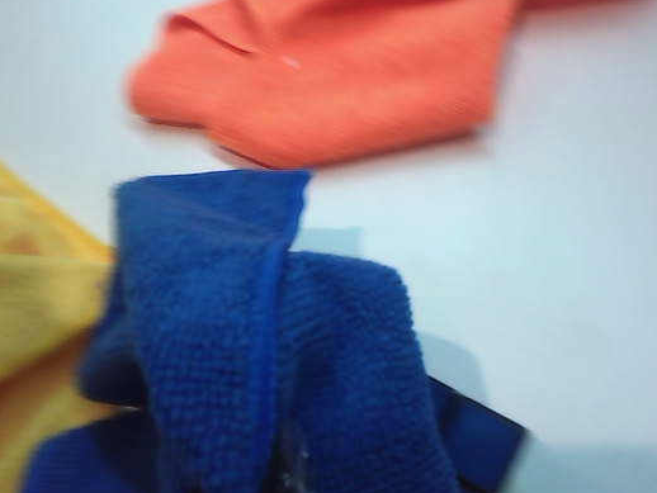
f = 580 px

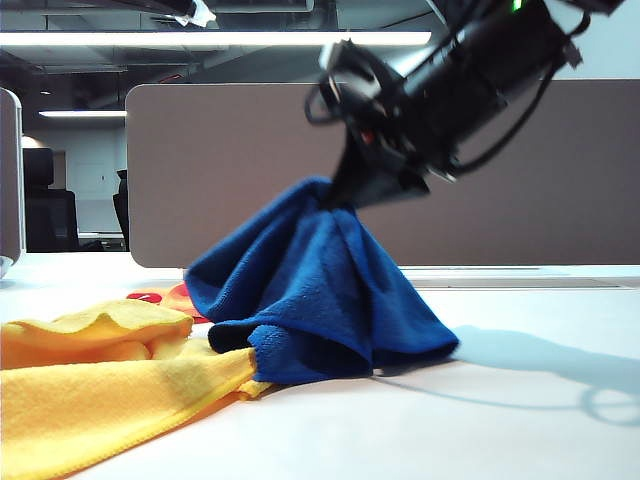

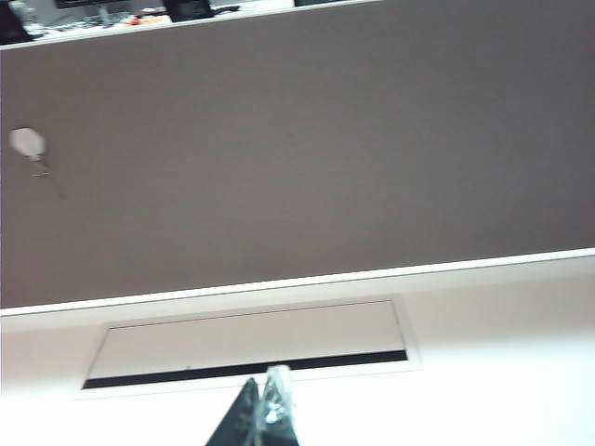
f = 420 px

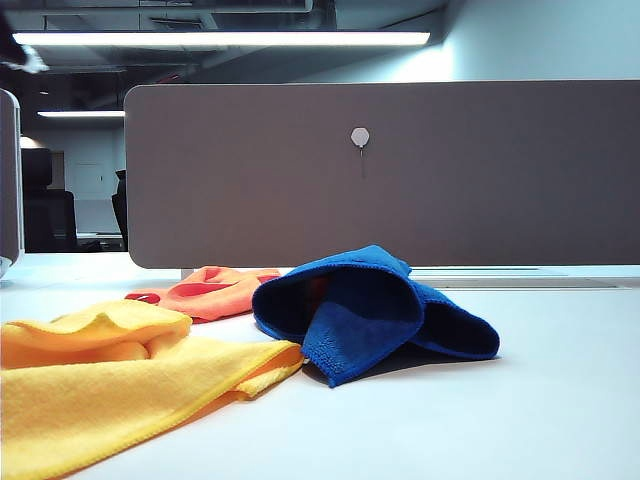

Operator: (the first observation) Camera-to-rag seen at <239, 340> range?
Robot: 0.107m
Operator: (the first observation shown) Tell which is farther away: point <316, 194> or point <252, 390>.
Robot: point <316, 194>
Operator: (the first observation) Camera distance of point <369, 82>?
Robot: 0.272m
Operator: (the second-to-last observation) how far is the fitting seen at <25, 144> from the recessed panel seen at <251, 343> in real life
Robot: 0.328m
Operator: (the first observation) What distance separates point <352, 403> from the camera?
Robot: 0.117m
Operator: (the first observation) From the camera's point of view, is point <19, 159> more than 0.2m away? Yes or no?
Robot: yes
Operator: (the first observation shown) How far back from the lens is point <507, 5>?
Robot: 0.266m
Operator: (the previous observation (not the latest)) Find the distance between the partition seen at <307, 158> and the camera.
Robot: 0.461m
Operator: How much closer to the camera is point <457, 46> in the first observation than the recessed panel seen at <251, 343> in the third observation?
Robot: 0.249m
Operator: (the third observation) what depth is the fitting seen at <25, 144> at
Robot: 0.442m
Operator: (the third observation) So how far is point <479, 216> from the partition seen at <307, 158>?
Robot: 0.225m
